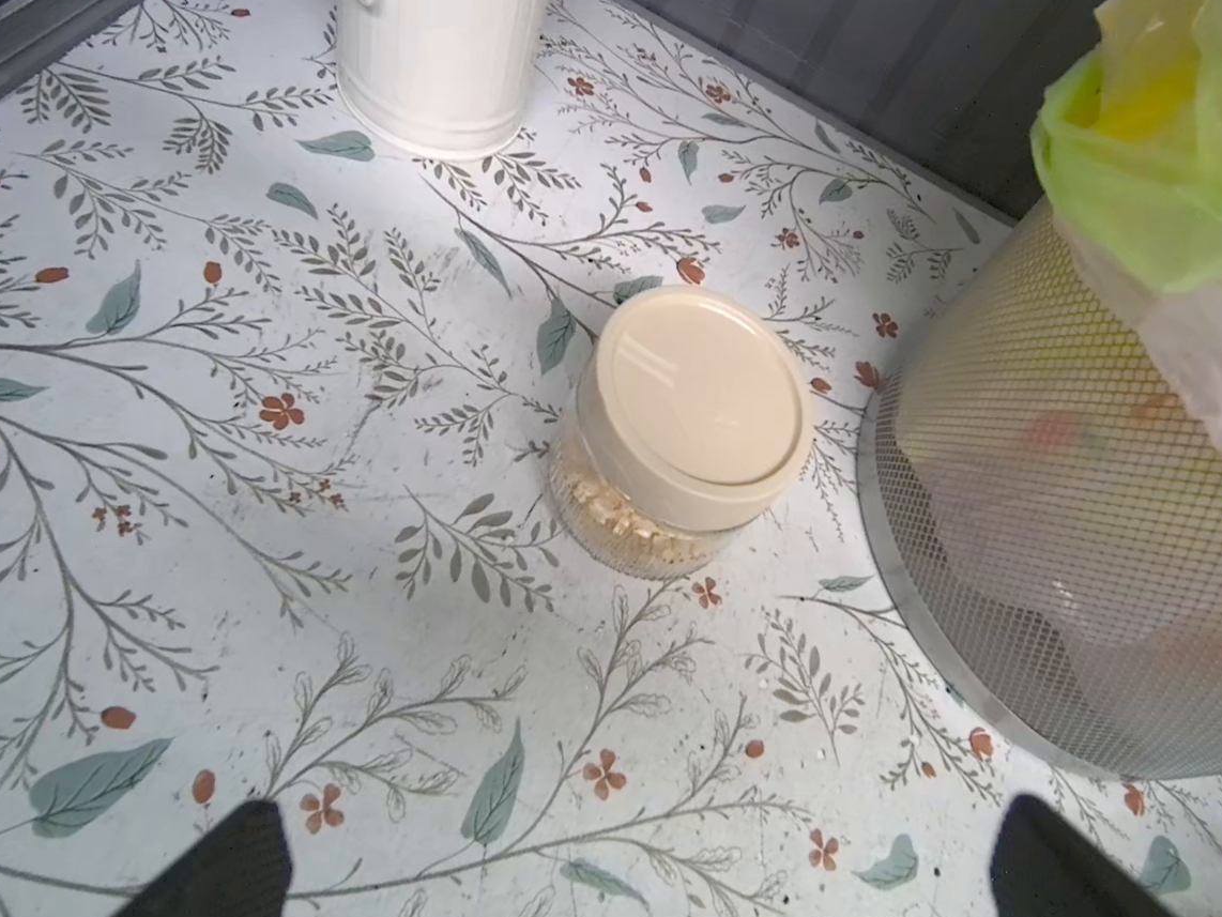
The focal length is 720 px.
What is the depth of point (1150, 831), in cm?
30.4
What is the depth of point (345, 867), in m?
0.206
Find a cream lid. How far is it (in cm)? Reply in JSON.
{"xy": [693, 391], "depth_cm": 23.5}
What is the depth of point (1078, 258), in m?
0.216
